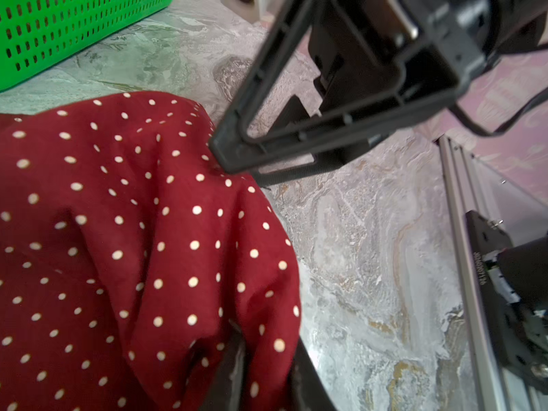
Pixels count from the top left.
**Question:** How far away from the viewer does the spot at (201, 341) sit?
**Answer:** Approximately 8.4cm

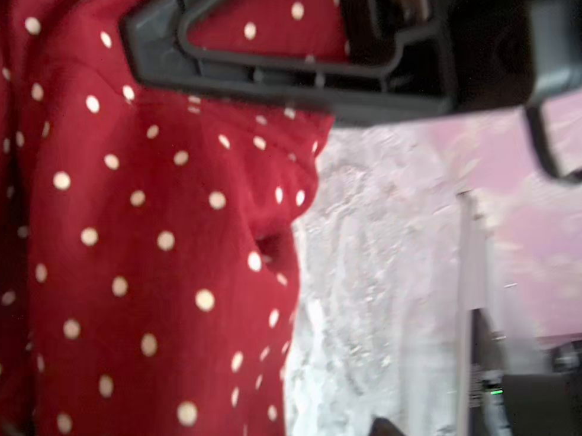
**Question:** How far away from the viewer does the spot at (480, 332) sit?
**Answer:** Approximately 46.1cm

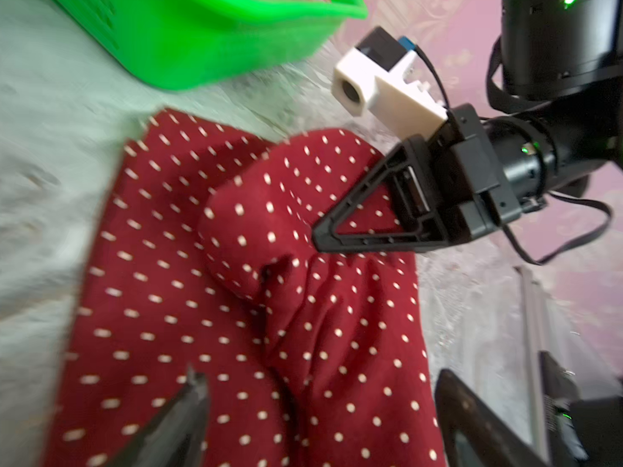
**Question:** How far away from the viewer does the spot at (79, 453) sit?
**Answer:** Approximately 11.2cm

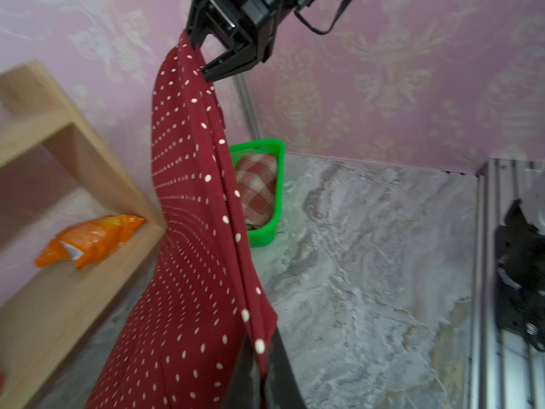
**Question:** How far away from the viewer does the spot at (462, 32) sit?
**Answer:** Approximately 49.1cm

